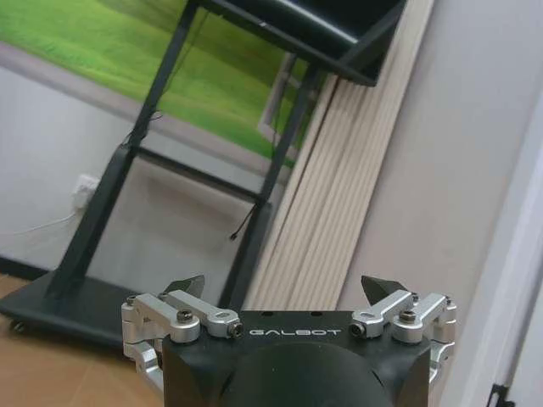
**Question:** Of the two, the spot at (268, 148) and the spot at (67, 342), which is closest to the camera?
**Answer:** The spot at (67, 342) is the nearer one.

**Question:** how far away is the spot at (64, 131) from the camera in this shot
In cm, please.
**Answer:** 123.1 cm or so.

**Question:** If I drew a straight line from the spot at (113, 197) to the spot at (181, 87), how long would it be? In cm, please.
**Answer:** It's about 51.9 cm.

**Question:** In this picture, how far from the camera is the spot at (113, 197)? In cm, please.
**Answer:** It's roughly 117.1 cm from the lens.

**Question:** what is distance between the spot at (64, 131) and the spot at (490, 303)
In cm, please.
**Answer:** The distance is about 147.1 cm.

**Question:** How far does the spot at (181, 87) lie from the point of view of this shot? In cm, please.
**Answer:** 134.1 cm.

**Question:** What's the distance to the spot at (94, 388) from the camera position? In cm, please.
**Answer:** 76.5 cm from the camera.

